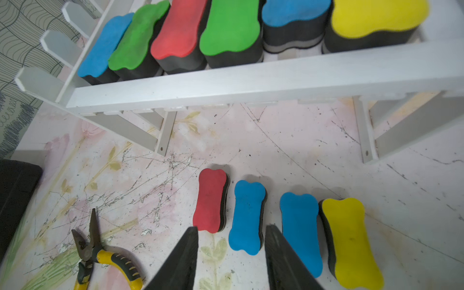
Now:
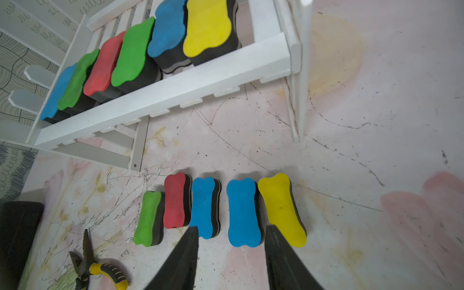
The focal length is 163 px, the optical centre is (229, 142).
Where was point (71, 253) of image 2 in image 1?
[74, 232]
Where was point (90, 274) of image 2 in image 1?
[97, 262]
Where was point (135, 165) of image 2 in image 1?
[161, 148]
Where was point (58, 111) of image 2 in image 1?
[107, 70]
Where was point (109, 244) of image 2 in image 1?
[120, 232]
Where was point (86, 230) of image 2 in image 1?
[94, 209]
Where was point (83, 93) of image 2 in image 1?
[149, 54]
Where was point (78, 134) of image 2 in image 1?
[132, 106]
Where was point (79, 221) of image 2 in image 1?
[86, 196]
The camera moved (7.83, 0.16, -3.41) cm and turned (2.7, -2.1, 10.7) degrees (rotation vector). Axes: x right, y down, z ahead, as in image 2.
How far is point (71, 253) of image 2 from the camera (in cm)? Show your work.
Same point in image 1: (74, 232)
Lens distortion: small, but non-square pixels can throw off triangulation
Depth: about 29.6 cm
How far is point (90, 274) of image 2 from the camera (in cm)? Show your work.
Same point in image 1: (97, 262)
Lens distortion: small, but non-square pixels can throw off triangulation
Depth: about 26.0 cm
